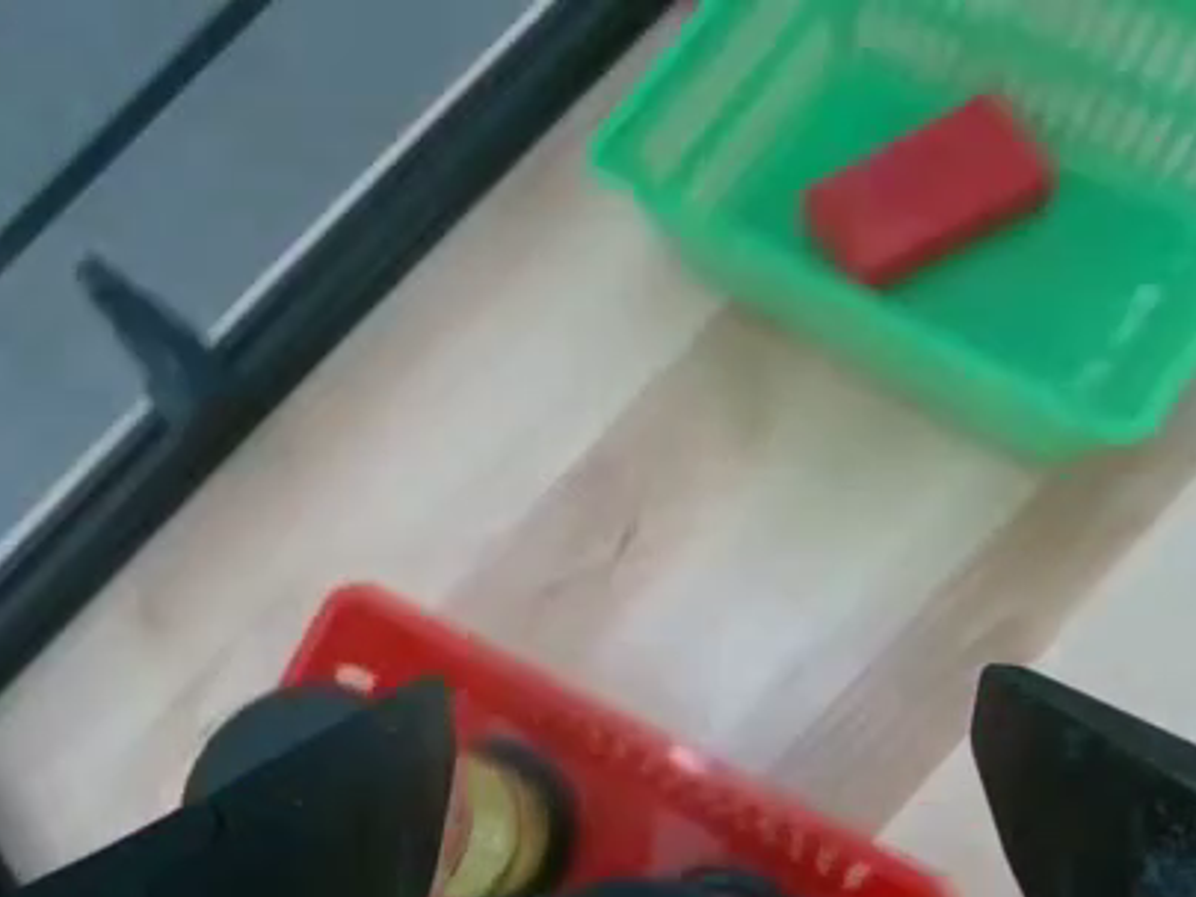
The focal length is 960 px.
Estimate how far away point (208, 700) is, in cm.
29.1
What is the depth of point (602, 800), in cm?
21.5
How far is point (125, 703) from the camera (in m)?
0.298
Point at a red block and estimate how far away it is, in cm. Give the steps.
Position in the image: (960, 179)
Edge pixels: (824, 248), (1029, 141)
Apparent span = sqrt((1029 - 824)^2 + (248 - 141)^2) = 231 px
Real span ≈ 6.3 cm
Depth = focal length * real span / apparent span = 960 * 6.3 / 231 = 26.2 cm
